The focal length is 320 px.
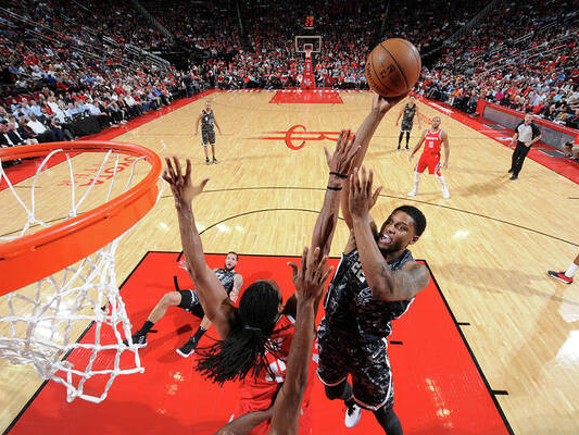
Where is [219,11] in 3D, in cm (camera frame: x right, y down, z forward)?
(-670, -1982, 3109)

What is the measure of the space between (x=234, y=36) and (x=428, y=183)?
2817cm

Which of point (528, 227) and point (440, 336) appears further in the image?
point (528, 227)

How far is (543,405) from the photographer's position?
2.73 meters

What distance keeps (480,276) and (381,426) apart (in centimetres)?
266

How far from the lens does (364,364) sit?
205 cm

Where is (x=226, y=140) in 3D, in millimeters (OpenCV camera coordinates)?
(-2004, -2434, 10261)

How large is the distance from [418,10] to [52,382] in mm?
36806

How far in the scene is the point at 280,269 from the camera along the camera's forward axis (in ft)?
13.9

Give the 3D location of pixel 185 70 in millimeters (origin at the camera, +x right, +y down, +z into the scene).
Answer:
(-8266, -11662, 25590)

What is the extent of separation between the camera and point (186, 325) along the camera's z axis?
11.4ft

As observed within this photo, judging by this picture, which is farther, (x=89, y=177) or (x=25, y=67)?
(x=25, y=67)

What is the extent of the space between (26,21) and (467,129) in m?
21.9

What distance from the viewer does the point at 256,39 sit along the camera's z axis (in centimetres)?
2910

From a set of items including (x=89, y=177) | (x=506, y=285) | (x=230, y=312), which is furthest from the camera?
(x=89, y=177)

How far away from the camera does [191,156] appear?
8.83 meters

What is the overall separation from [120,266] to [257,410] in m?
3.43

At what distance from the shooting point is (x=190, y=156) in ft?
29.0

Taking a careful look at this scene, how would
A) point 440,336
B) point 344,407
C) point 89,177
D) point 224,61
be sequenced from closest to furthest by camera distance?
point 344,407 < point 440,336 < point 89,177 < point 224,61

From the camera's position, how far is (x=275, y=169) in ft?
25.7

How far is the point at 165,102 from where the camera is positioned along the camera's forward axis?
1685 cm

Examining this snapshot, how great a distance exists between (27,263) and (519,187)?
26.9ft

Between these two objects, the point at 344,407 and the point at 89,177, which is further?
the point at 89,177
